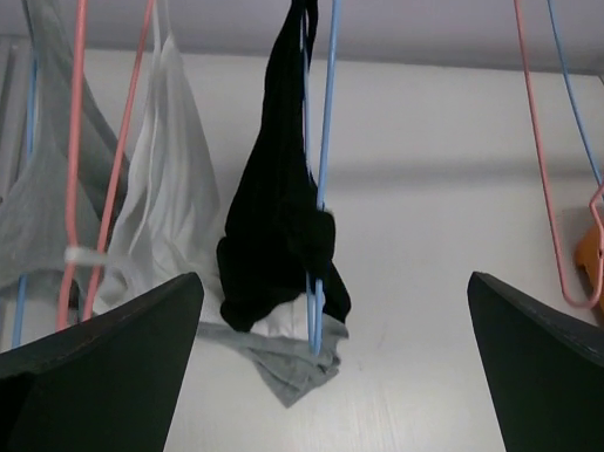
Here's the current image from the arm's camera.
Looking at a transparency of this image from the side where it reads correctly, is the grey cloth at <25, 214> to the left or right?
left

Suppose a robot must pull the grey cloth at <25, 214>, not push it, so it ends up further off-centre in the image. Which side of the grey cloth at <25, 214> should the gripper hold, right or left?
left

